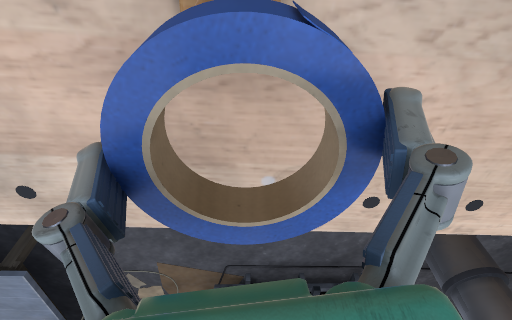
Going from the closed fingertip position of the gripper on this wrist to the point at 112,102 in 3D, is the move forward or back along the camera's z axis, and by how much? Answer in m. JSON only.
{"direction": "back", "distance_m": 0.029}

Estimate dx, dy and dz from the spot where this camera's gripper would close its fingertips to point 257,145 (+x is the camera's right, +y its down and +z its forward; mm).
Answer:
(6, -4, 132)

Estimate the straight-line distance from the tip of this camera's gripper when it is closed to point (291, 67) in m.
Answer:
0.04

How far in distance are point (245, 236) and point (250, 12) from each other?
0.10 meters

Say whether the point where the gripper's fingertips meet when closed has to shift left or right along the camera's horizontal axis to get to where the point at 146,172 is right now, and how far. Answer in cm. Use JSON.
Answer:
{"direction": "left", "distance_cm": 4.1}

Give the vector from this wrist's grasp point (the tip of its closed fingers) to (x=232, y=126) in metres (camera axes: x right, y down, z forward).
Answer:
(-0.015, -0.019, 0.118)

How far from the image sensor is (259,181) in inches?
11.27

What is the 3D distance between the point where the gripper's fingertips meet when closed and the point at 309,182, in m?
0.04

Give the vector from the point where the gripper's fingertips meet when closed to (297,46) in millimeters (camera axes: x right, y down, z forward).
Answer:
(18, -26, -39)

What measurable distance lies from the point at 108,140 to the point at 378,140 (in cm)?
10.4

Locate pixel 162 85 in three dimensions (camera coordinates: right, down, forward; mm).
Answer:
(-31, -25, 95)

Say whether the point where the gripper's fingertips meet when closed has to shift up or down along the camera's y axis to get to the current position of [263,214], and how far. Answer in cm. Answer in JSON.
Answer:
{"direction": "down", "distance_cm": 3.7}

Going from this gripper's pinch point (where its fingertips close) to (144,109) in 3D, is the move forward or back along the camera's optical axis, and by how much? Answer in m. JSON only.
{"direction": "back", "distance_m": 0.027}

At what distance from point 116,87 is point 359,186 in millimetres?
105

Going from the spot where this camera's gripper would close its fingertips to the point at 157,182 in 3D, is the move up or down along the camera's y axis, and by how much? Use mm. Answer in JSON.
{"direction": "down", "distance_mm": 19}

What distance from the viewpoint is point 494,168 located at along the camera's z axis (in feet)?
0.93

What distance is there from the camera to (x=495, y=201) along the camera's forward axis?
0.32 m

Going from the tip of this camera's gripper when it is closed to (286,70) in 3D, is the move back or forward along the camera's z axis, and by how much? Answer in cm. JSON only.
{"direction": "back", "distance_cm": 3.4}

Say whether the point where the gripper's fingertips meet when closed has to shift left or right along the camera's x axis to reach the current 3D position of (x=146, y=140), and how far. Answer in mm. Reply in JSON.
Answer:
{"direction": "left", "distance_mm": 37}

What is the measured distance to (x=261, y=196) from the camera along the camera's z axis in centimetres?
15.3
